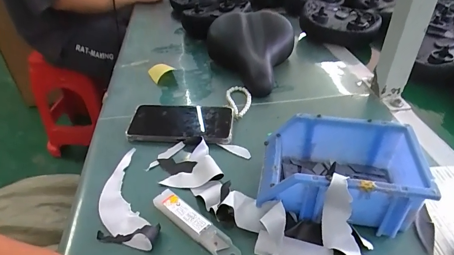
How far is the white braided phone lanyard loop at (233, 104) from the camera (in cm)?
57.4
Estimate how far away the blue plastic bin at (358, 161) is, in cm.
38.0
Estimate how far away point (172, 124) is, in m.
0.51
